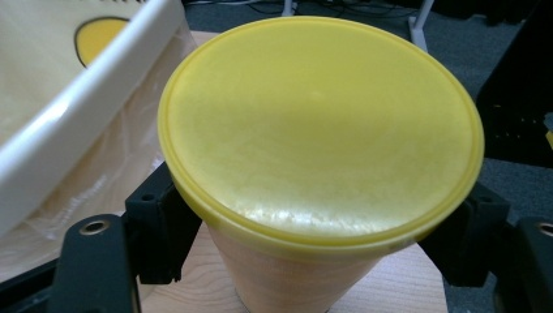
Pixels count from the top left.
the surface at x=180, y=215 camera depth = 7.9 cm.
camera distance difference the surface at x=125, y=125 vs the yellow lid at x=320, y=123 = 4.9 cm.
